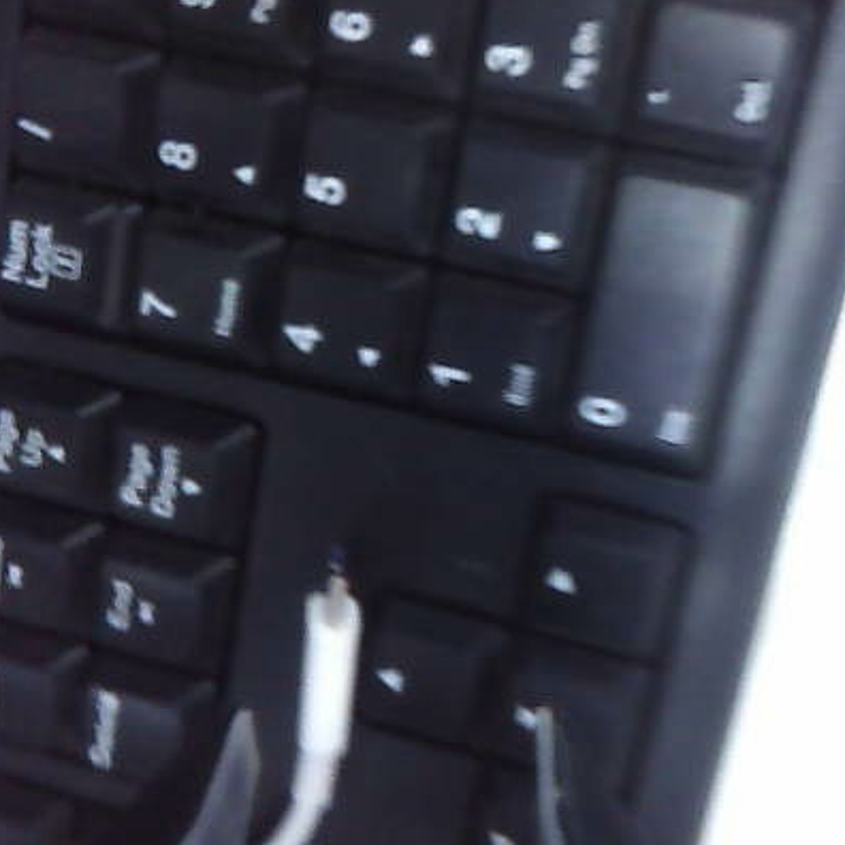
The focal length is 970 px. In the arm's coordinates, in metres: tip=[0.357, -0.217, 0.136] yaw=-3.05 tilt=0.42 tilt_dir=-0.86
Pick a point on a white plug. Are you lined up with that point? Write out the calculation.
White plug: at (327, 664)
Going straight down, the gripper lands at: (470, 597)
Gap right in the picture ≈ -0.016 m
Gap up in the picture ≈ -0.007 m
Picture right, in the arm's axes = (cos(yaw), sin(yaw)) = (cos(-3.05), sin(-3.05)) = (-0.996, -0.091)
Picture up, in the arm's axes = (-sin(yaw), cos(yaw)) = (0.091, -0.996)
Move = gap right × picture right + gap up × picture up = -0.016 × (-0.996, -0.091) + (-0.007) × (0.091, -0.996) = (0.015, 0.008) m
New position = tip + move = (0.357, -0.217) + (0.015, 0.008) = (0.372, -0.209) m
Distance to move = √(0.015² + 0.008²) = 0.017 m
Lined up (within 0.02 m)? 0.017 < 0.02, so yes
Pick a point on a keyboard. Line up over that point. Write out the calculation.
Keyboard: at (427, 139)
Going straight down, the gripper lands at: (470, 597)
Gap right in the picture ≈ -0.006 m
Gap up in the picture ≈ 0.057 m
Picture right, in the arm's axes = (cos(yaw), sin(yaw)) = (cos(-3.05), sin(-3.05)) = (-0.996, -0.091)
Picture up, in the arm's axes = (-sin(yaw), cos(yaw)) = (0.091, -0.996)
Move = gap right × picture right + gap up × picture up = -0.006 × (-0.996, -0.091) + 0.057 × (0.091, -0.996) = (0.011, -0.056) m
New position = tip + move = (0.357, -0.217) + (0.011, -0.056) = (0.368, -0.273) m
Distance to move = √(0.011² + (-0.056)²) = 0.057 m
Already lined up (within 0.02 m)? 0.057 ≥ 0.02, so no
